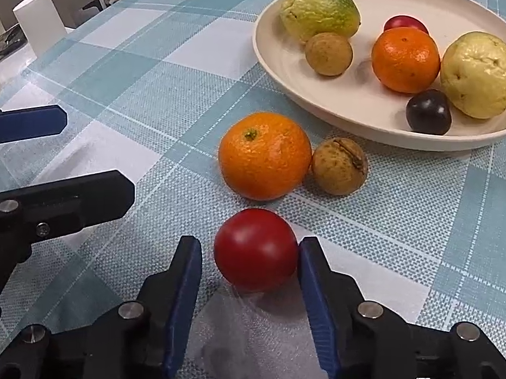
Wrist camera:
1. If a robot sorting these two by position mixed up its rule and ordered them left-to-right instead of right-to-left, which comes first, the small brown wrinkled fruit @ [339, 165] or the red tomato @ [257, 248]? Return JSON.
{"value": "the red tomato"}
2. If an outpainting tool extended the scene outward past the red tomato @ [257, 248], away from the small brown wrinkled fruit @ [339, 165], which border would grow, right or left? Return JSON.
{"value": "left"}
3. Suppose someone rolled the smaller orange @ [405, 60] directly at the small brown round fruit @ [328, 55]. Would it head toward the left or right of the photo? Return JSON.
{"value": "left"}
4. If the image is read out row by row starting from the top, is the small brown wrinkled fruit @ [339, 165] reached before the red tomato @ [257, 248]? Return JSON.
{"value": "yes"}
